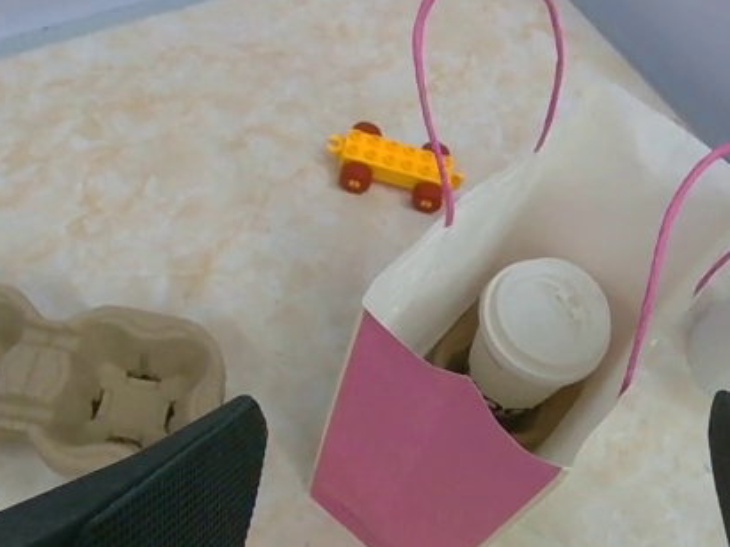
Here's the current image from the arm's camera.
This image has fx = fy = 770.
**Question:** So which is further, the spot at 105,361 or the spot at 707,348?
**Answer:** spot at 707,348

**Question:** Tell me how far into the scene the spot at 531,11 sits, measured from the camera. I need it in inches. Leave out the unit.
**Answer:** 33.7

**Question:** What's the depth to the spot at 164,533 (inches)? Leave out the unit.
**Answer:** 4.2

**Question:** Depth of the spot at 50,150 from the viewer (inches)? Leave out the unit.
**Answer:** 25.6

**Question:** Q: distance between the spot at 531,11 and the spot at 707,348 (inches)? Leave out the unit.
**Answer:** 17.3

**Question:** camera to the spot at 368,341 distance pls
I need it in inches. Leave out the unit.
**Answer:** 13.0

